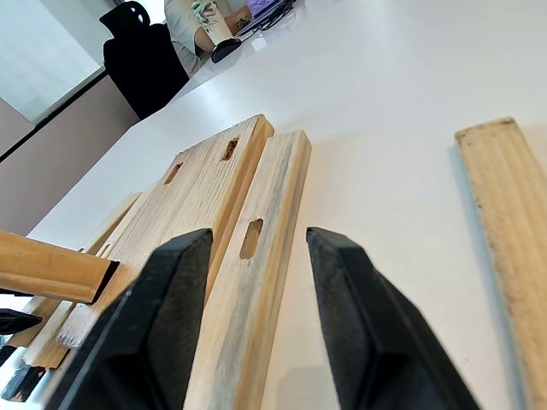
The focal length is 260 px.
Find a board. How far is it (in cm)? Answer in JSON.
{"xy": [242, 309], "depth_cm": 12.1}
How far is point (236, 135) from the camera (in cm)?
24.6
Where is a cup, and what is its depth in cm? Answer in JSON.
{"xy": [208, 14], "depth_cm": 80.8}
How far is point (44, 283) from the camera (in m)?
0.177
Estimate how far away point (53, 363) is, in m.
0.197
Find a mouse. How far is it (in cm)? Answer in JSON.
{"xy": [225, 47], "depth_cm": 73.8}
